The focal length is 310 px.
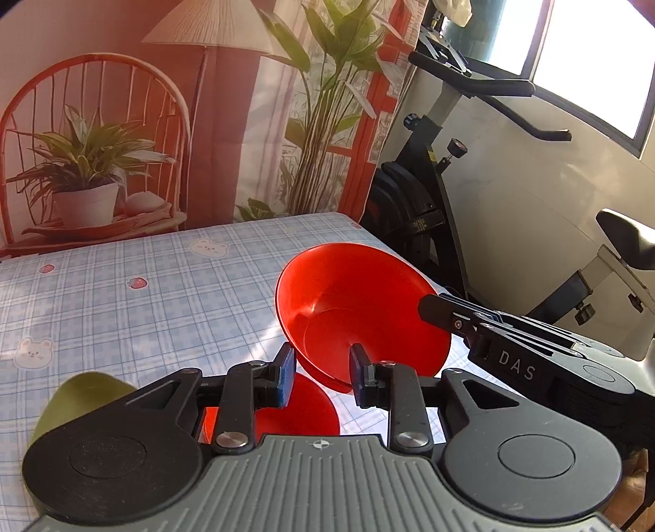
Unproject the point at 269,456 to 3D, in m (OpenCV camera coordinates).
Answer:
(-0.010, 0.037, 0.054)

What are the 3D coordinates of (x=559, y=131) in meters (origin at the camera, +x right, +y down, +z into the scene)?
(0.661, -0.396, 0.583)

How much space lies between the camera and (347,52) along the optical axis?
1.659 feet

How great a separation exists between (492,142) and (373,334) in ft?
3.141

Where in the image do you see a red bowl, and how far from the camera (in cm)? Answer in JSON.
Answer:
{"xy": [360, 310], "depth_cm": 22.0}

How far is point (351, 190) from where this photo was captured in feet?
2.519

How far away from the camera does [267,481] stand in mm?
47

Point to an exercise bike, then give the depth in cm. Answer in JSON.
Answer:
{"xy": [434, 196], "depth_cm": 75.7}

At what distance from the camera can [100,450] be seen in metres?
0.045

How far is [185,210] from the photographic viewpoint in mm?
576

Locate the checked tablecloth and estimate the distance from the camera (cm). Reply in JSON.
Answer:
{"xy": [123, 302], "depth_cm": 32.8}

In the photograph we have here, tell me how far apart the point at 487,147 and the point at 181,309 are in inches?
39.77

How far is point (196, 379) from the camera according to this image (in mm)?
86

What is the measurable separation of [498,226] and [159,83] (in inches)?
40.24

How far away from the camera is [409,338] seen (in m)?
0.201

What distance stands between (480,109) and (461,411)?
1097 mm

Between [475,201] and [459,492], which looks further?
[475,201]

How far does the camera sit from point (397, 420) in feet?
0.220

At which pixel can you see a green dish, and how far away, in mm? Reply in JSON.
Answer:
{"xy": [82, 397], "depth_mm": 189}

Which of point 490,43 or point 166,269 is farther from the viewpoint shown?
point 490,43

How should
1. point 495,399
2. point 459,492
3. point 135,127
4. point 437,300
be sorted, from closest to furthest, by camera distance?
point 459,492, point 495,399, point 437,300, point 135,127

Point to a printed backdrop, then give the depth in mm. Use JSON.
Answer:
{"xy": [143, 122], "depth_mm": 408}
